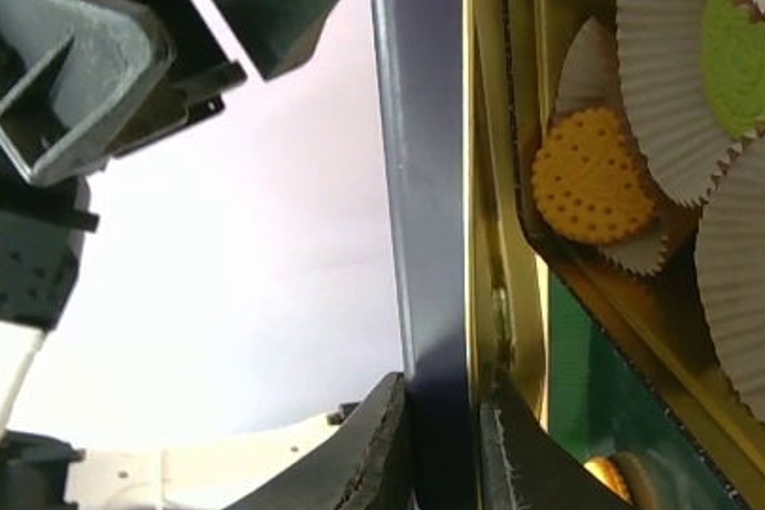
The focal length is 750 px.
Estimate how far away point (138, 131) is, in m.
0.266
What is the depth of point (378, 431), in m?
0.106
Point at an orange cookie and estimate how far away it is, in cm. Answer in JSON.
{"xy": [592, 197], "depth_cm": 23.3}
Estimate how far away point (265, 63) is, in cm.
27.1
